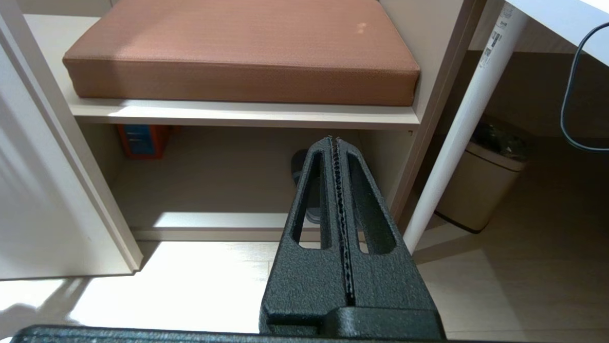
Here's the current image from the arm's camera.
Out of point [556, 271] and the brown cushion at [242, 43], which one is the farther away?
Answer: Farther: point [556, 271]
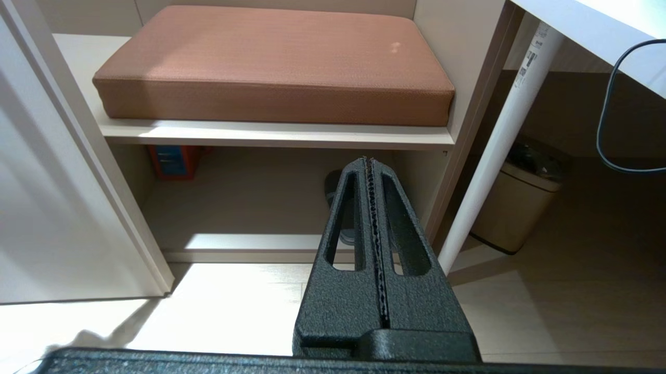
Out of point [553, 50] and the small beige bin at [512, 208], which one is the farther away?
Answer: Farther: the small beige bin at [512, 208]
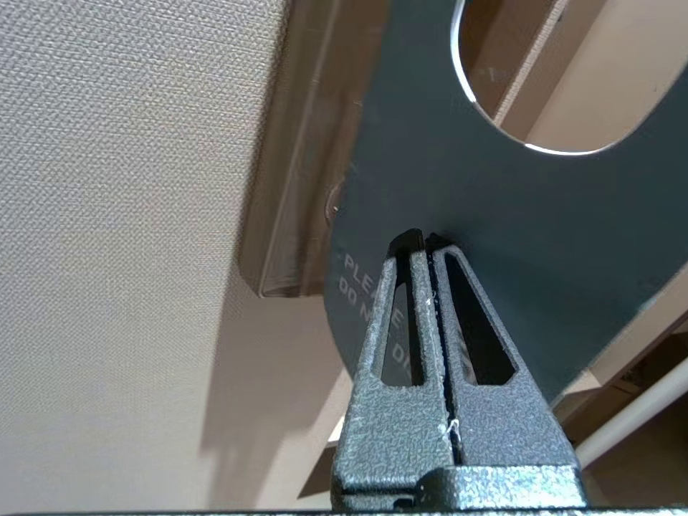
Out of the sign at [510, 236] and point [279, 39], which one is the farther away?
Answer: Farther: point [279, 39]
